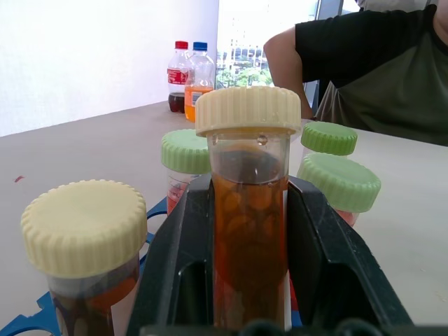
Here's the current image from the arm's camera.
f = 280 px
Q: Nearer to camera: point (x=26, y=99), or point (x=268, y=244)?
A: Depth-wise, of point (x=26, y=99) and point (x=268, y=244), the nearer is point (x=268, y=244).
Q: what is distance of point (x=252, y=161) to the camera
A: The distance from the camera to point (x=252, y=161) is 7.7 centimeters.
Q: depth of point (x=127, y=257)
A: The z-distance from the camera to point (x=127, y=257) is 9.0 centimeters.
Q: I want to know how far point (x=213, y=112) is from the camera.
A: Point (x=213, y=112) sits 7.8 centimeters from the camera.
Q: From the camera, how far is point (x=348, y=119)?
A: The camera's distance to point (x=348, y=119) comes out to 82.2 centimeters.
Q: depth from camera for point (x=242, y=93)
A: Point (x=242, y=93) lies at roughly 7.3 centimeters from the camera.
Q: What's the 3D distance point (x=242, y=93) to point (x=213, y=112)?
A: The actual distance between point (x=242, y=93) and point (x=213, y=112) is close to 1.0 centimeters.
